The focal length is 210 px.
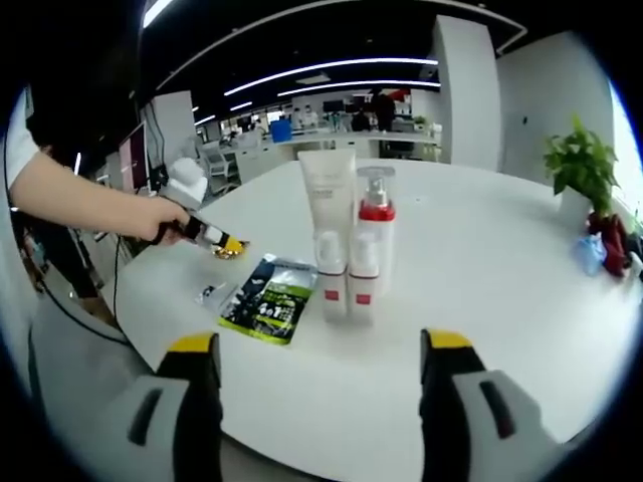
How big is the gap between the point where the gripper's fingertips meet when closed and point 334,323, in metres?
0.12

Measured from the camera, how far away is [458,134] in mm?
1850

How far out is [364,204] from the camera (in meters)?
0.21

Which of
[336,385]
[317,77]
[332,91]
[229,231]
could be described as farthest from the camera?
[332,91]

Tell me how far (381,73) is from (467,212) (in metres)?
5.44

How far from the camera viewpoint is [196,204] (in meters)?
0.29

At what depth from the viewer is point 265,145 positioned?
2689mm

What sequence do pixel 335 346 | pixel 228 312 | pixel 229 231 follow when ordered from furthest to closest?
1. pixel 229 231
2. pixel 228 312
3. pixel 335 346

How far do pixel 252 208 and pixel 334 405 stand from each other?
55.9 centimetres

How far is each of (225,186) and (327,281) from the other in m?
3.68

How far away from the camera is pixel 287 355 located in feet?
0.68

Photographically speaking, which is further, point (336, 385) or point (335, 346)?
point (335, 346)

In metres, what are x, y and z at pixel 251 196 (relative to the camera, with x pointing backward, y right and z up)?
(-0.707, -0.240, 0.153)

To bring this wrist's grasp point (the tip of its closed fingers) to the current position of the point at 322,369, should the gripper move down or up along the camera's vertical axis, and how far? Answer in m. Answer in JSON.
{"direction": "down", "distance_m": 0.080}

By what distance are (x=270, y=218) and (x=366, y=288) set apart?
38.4 cm

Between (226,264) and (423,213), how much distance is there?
44.8 centimetres

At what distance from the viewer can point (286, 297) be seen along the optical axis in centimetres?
28.3

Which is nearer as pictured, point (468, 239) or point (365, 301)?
point (365, 301)

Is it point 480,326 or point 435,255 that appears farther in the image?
point 435,255

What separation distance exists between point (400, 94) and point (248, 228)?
547.2 centimetres

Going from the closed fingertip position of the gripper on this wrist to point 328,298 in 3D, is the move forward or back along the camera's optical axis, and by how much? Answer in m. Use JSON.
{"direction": "forward", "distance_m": 0.092}

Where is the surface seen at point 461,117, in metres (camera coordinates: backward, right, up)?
(-1.726, 1.650, 1.416)

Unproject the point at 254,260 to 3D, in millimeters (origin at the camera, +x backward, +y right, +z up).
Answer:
(-374, -120, -39)

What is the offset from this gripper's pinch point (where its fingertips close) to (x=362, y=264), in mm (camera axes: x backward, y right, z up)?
(-57, 27, 33)

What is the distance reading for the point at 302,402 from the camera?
0.16 metres

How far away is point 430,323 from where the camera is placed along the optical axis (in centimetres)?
21.6

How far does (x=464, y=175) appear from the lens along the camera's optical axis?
0.73 meters
